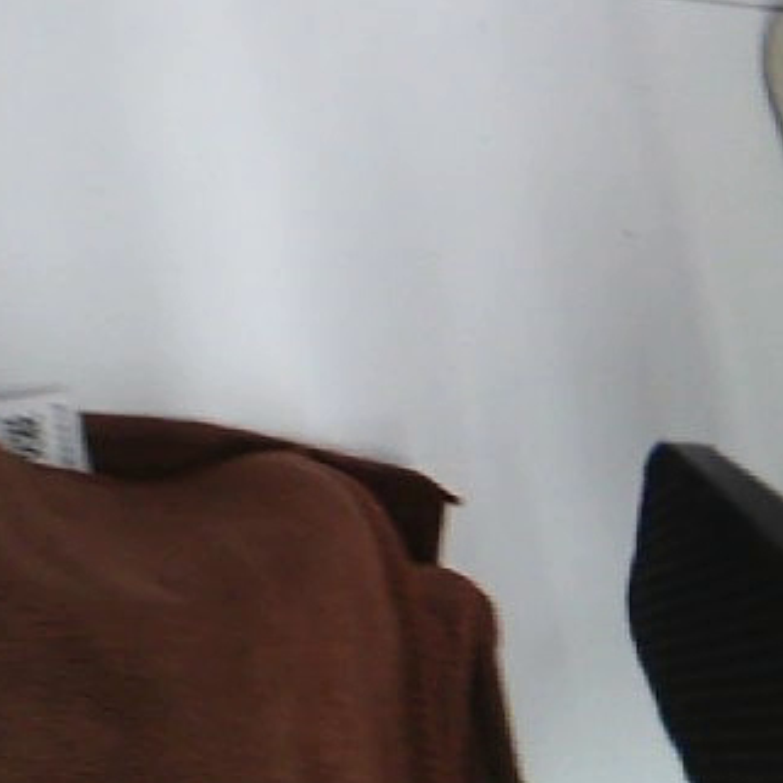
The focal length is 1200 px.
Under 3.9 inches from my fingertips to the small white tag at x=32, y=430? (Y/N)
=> N
